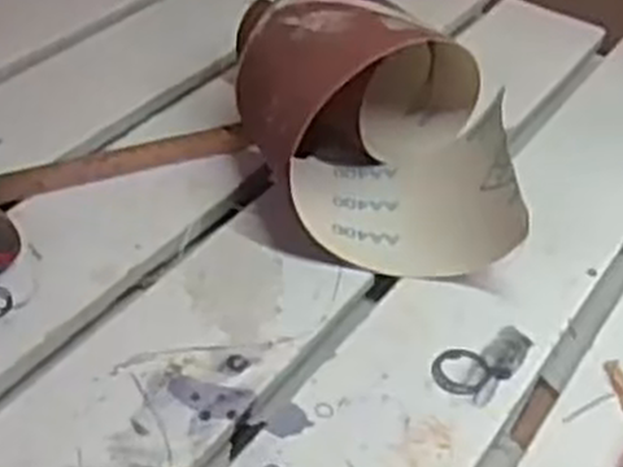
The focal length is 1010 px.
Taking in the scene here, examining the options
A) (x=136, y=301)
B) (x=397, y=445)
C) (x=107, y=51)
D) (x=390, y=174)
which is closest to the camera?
(x=397, y=445)

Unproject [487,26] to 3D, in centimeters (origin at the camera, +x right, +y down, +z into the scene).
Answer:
(14.5, -17.2, 84.8)

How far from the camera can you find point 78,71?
2.269 ft

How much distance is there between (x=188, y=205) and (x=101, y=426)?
0.564 ft

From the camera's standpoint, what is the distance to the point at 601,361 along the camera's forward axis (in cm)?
54.6

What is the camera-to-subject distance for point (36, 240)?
54.8 cm

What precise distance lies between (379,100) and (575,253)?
163 millimetres

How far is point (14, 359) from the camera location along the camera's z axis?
48.6cm

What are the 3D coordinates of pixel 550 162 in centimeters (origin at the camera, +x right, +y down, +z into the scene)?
(15.8, -4.7, 68.3)

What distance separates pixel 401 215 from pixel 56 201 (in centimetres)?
20.5

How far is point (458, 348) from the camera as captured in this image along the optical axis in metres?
0.534

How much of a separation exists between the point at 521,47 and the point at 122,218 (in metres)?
0.398

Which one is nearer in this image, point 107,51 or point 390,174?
point 390,174

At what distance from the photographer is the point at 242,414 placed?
482mm

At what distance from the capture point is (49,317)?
0.512 metres

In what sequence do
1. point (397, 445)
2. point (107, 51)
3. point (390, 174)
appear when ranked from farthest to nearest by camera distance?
point (107, 51) → point (390, 174) → point (397, 445)

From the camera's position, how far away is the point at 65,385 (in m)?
0.478

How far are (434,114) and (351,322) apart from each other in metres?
0.203

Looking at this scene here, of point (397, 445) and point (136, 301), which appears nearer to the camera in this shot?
point (397, 445)

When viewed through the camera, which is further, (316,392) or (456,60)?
(456,60)

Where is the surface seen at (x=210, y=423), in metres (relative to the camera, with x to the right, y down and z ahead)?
(-0.048, 0.090, 0.475)

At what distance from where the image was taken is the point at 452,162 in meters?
0.642

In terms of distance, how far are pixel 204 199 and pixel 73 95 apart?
14.0 centimetres
